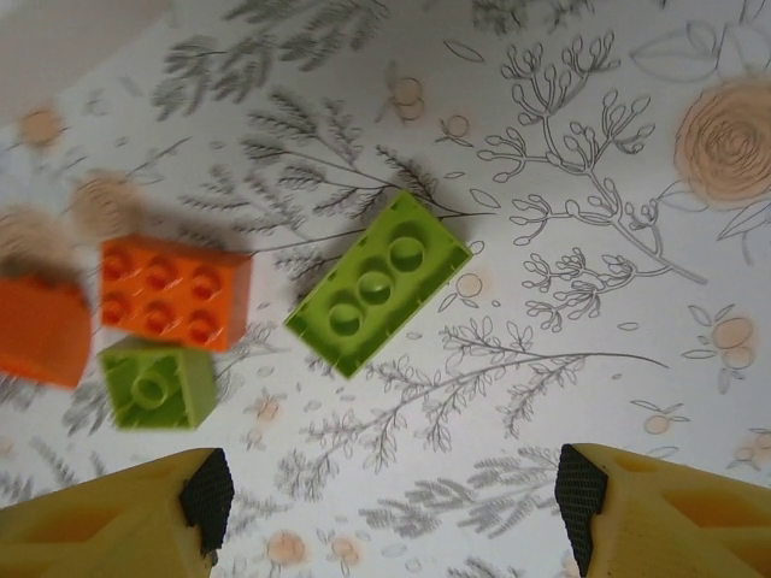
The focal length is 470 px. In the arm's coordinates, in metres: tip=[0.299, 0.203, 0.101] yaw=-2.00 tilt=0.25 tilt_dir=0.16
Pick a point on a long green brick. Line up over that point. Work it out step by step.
Long green brick: at (377, 283)
Going straight down, the gripper lands at: (423, 332)
Gap right in the image ≈ -0.015 m
Gap up in the image ≈ 0.021 m
Image right, in the arm's axes = (cos(yaw), sin(yaw)) = (cos(-2.00), sin(-2.00)) = (-0.416, -0.909)
Image up, in the arm's axes = (-sin(yaw), cos(yaw)) = (0.909, -0.416)
Move = gap right × image right + gap up × image up = -0.015 × (-0.416, -0.909) + 0.021 × (0.909, -0.416) = (0.025, 0.005) m
New position = tip + move = (0.299, 0.203) + (0.025, 0.005) = (0.324, 0.208) m
Length of the move = √(0.025² + 0.005²) = 0.025 m
Already lined up (within 0.02 m)? 0.025 ≥ 0.02, so no
